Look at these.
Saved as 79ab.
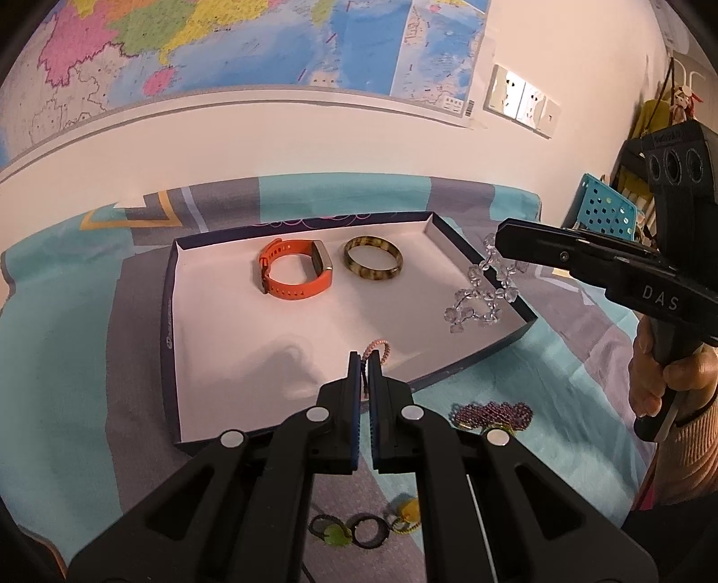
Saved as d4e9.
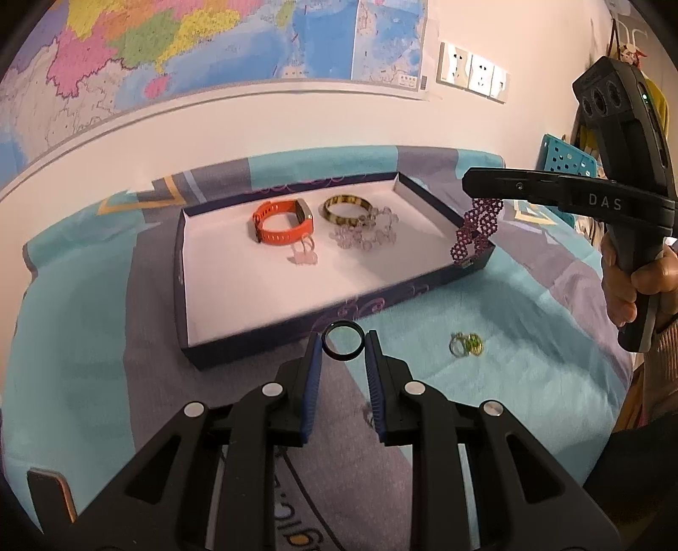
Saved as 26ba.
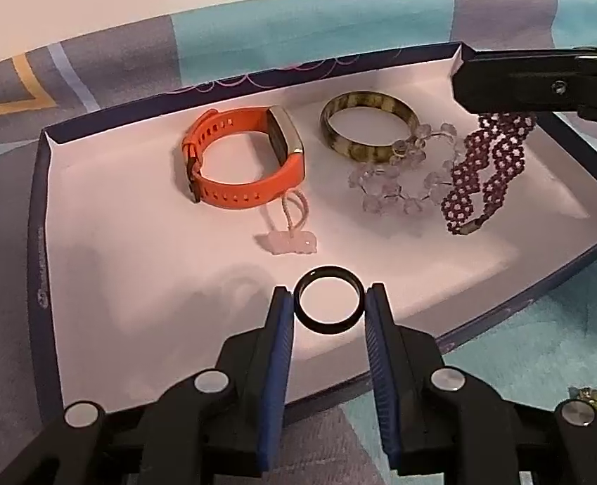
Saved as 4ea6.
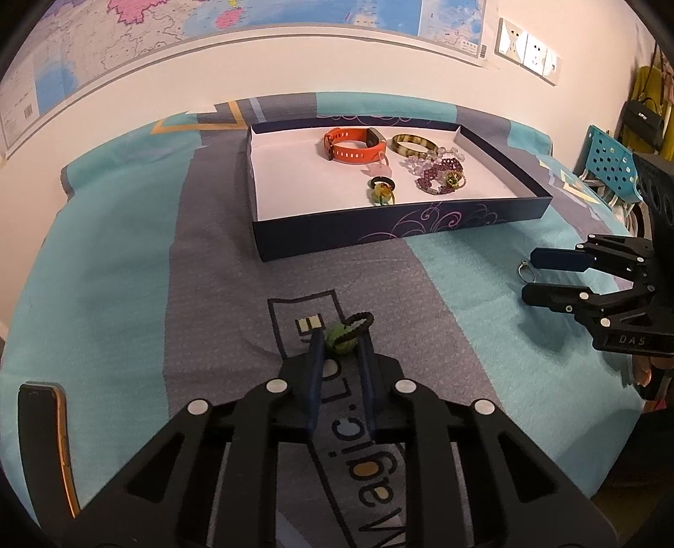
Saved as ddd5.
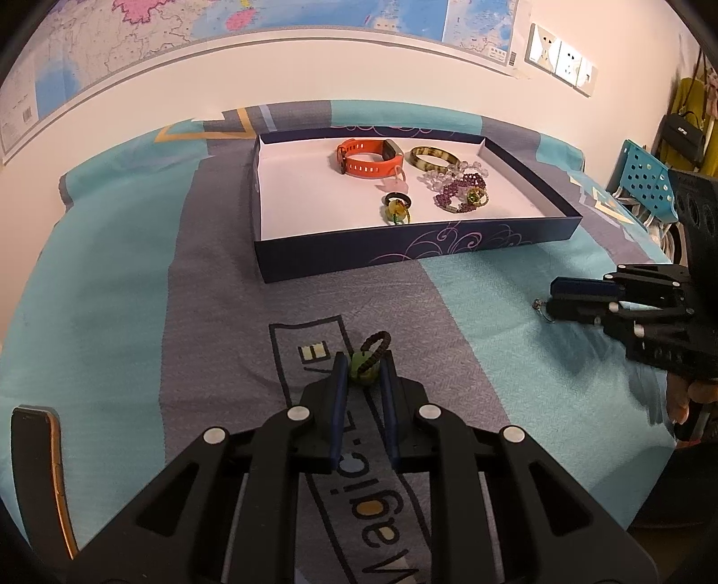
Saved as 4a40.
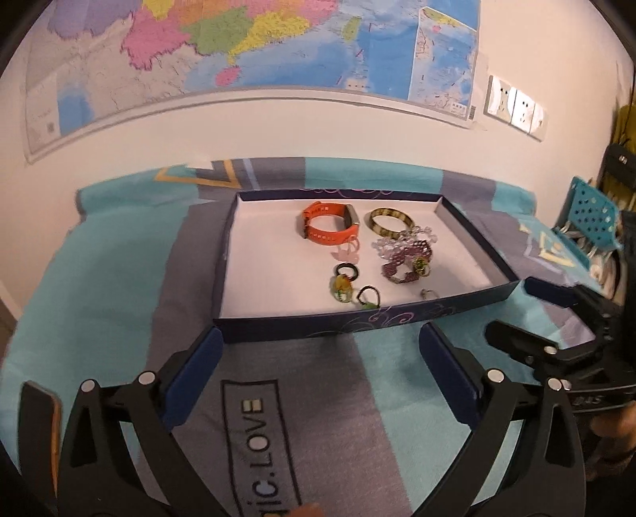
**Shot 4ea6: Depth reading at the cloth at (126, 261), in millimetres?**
150

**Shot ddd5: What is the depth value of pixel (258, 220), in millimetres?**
162

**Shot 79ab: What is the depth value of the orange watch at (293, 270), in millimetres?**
248

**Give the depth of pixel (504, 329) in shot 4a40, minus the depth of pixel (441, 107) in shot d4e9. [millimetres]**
-294

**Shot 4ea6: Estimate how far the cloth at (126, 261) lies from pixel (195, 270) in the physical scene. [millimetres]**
71

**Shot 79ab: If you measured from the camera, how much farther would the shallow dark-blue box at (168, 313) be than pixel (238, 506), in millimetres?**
114

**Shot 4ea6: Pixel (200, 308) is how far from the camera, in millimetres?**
134

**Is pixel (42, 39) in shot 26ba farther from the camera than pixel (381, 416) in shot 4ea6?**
Yes.

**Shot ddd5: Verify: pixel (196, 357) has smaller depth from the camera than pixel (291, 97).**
Yes.

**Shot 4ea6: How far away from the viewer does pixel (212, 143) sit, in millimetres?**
301

